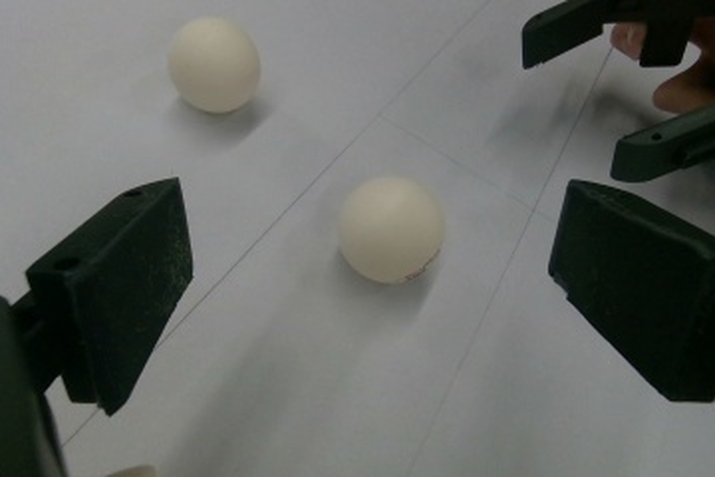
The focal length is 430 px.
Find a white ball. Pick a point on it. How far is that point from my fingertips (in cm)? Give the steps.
Where the fingertips would meet: at (362, 219), depth ≈ 10.8 cm
White ball: at (213, 56), depth ≈ 17.6 cm
Ahead = object depth - fingertip depth = 17.6 - 10.8 = 6.8 cm
Right of the fingertips ≈ -5.8 cm
Down from the fingertips ≈ -7.0 cm
Total distance = √(ahead² + right² + down²) = √(6.8² + (-5.8)² + (-7.0)²) = 11.4 cm
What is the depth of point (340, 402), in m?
0.147
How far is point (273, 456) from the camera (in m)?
0.134
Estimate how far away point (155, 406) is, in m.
0.135
